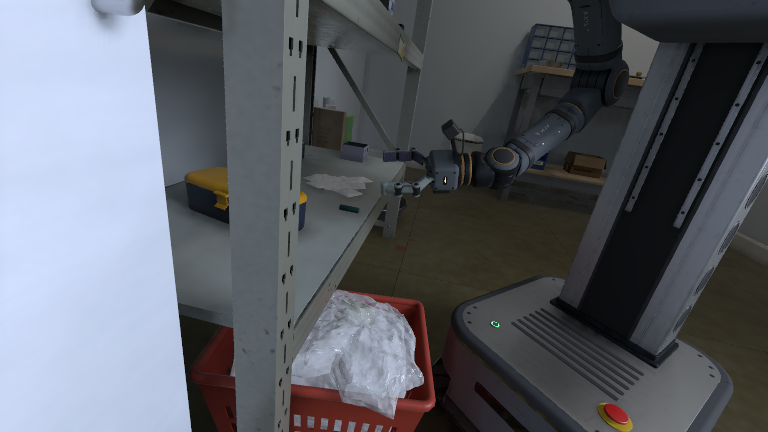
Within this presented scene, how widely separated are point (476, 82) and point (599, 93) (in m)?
2.194

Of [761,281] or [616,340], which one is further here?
[761,281]

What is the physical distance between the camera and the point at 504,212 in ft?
7.184

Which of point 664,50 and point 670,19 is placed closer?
point 670,19

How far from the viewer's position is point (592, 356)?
64.0 centimetres

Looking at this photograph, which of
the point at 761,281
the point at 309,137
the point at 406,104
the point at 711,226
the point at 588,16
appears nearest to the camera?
the point at 711,226

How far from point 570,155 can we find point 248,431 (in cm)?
264.9

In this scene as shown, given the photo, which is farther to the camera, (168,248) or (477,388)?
(477,388)

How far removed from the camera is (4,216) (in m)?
0.200

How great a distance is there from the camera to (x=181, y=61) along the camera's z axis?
3.088 feet

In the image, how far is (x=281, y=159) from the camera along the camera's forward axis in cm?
29.8

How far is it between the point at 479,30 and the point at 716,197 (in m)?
2.465

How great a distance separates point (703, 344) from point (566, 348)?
90.7cm

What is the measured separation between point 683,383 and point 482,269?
83.2cm

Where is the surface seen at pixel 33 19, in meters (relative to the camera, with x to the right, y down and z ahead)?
(-0.204, -0.115, 0.195)

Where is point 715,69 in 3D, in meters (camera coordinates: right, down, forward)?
(0.528, -0.233, 0.534)

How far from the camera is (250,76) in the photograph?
277 mm

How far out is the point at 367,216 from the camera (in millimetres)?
826

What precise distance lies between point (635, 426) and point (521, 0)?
2795 millimetres

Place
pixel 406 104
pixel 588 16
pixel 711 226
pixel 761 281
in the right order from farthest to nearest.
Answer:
pixel 761 281 > pixel 406 104 > pixel 588 16 > pixel 711 226

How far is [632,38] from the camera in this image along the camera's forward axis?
7.920 feet

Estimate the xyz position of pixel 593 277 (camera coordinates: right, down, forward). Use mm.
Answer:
(448, 132, 717)

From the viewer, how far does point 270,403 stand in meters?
0.410
